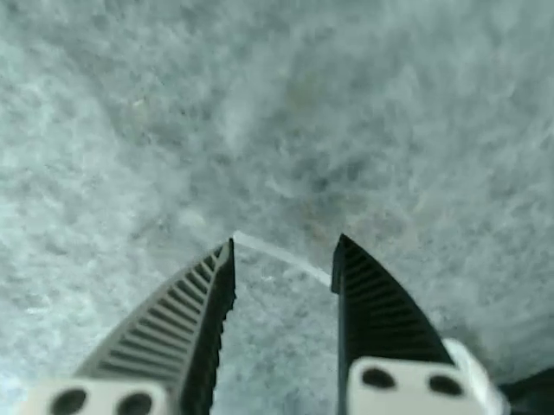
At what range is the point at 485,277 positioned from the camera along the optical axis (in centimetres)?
13.9

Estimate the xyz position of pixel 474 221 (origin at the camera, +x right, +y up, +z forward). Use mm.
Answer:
(65, -4, 129)

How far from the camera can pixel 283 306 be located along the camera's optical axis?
0.15 metres

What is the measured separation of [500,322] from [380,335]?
0.285 ft

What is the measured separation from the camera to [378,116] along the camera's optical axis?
0.11m

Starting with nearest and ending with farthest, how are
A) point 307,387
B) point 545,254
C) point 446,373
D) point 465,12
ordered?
point 446,373 < point 465,12 < point 545,254 < point 307,387

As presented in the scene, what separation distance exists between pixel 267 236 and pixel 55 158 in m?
0.07

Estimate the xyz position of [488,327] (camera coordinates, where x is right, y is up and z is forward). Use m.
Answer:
(0.082, -0.045, 0.150)

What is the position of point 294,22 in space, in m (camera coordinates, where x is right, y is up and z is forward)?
(0.005, 0.049, 0.102)

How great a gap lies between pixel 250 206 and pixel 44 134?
0.07 m

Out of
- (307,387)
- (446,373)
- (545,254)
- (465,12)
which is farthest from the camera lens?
(307,387)

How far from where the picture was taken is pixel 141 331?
3.61 inches

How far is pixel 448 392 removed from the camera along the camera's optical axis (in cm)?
7.4

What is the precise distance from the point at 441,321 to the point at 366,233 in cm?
5.0

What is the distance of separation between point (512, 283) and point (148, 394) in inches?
5.04

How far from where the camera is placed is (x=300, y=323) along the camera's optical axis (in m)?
0.15

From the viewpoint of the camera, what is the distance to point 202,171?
0.12 m

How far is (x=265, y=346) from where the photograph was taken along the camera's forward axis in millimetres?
159

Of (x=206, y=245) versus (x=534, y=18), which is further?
(x=206, y=245)

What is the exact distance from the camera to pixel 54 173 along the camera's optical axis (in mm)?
125

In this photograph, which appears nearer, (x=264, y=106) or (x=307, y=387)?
(x=264, y=106)

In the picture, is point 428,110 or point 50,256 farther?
point 50,256

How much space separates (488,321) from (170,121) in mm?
135
